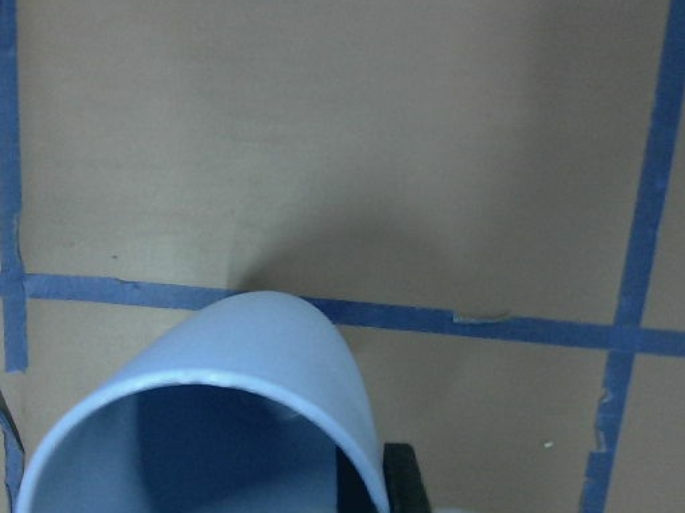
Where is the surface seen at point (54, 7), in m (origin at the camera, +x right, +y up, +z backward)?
(-0.106, 0.092, -0.227)

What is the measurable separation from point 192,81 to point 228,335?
11.8cm

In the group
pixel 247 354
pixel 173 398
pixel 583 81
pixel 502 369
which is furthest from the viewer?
pixel 502 369

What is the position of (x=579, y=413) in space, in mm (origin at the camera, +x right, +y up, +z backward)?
(92, -61, -244)

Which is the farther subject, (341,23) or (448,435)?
(448,435)

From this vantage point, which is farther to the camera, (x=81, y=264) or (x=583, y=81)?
(x=81, y=264)

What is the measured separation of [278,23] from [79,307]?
0.136 m

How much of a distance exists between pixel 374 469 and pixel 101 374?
6.47 inches

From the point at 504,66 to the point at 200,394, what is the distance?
0.523ft

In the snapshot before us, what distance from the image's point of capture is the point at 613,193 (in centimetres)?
22.8

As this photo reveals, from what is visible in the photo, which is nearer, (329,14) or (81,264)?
(329,14)

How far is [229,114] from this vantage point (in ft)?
0.757

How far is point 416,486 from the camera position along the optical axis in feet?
0.440

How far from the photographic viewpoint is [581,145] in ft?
0.739

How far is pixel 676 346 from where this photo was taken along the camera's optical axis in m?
0.237

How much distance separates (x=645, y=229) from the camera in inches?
9.03

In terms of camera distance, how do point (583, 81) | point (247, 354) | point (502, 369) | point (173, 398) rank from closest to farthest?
point (247, 354), point (173, 398), point (583, 81), point (502, 369)

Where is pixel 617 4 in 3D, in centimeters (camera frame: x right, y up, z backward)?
(9.4, 8.6, -21.5)

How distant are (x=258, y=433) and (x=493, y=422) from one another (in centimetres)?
9.3

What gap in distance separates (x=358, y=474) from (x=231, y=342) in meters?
0.042

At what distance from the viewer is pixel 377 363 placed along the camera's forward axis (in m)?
0.245

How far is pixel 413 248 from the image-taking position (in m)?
0.236

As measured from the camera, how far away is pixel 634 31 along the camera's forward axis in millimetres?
217
